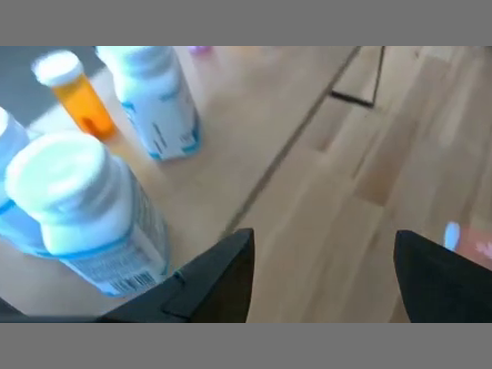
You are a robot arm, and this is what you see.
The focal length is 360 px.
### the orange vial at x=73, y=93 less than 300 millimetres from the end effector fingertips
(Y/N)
Y

